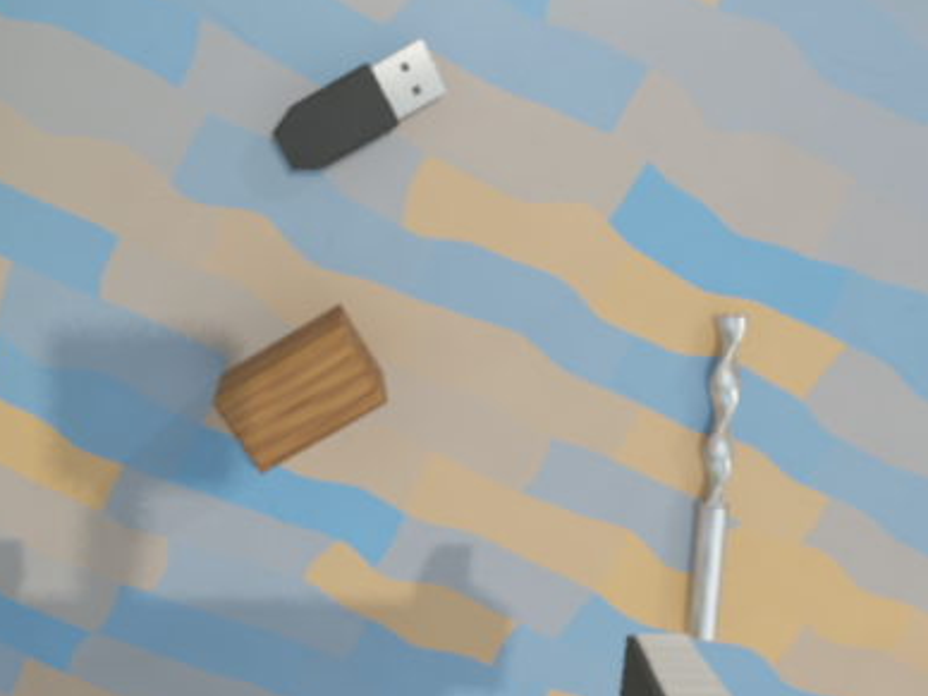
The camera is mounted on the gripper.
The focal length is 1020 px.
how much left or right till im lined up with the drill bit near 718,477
right by 10.0 cm
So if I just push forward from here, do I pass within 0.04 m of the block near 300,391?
yes
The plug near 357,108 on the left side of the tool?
no
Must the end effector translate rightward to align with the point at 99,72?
no
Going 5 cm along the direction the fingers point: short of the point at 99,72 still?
yes
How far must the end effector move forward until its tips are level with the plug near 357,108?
9.7 cm
